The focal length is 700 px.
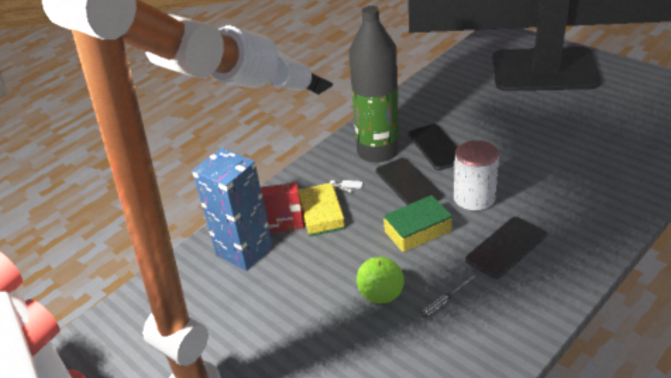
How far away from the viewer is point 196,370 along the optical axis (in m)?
0.96

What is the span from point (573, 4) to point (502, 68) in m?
0.20

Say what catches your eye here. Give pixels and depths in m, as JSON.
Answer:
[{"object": "sponge", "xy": [320, 209], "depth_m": 1.274}, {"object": "phone", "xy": [434, 145], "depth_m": 1.425}, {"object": "can", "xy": [475, 175], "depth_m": 1.224}]

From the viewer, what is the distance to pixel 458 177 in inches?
49.19

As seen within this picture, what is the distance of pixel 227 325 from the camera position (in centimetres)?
112.3

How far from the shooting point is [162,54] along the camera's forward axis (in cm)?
73.9

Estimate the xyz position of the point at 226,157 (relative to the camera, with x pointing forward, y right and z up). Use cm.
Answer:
(113.9, -18.1, 5.2)

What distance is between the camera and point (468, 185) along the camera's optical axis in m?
1.24

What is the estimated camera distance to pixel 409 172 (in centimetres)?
136.7

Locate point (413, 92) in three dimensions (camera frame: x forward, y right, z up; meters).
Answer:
(1.597, 0.175, 0.219)

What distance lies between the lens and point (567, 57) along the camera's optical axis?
1630 mm

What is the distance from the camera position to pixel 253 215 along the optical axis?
1170mm
